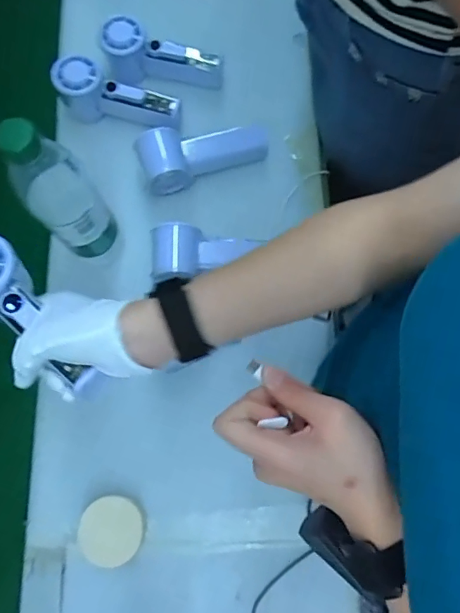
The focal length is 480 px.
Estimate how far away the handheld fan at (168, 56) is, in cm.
61.0
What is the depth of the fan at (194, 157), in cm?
57.2
